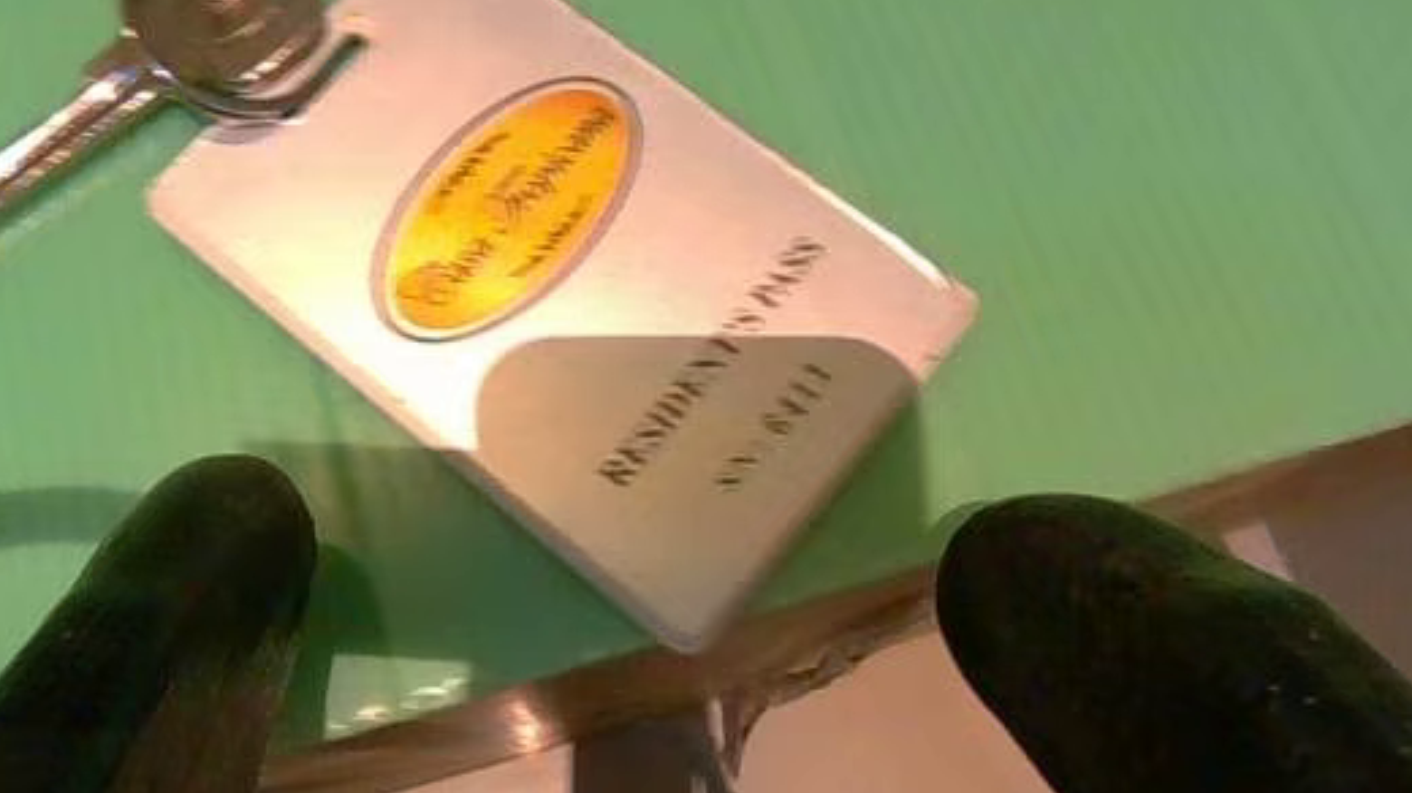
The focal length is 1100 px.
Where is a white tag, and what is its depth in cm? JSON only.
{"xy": [571, 251], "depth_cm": 12.7}
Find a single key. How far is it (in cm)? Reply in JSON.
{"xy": [150, 47], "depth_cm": 13.2}
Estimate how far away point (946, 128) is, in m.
0.131
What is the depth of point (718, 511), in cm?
11.6
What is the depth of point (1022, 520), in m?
0.091
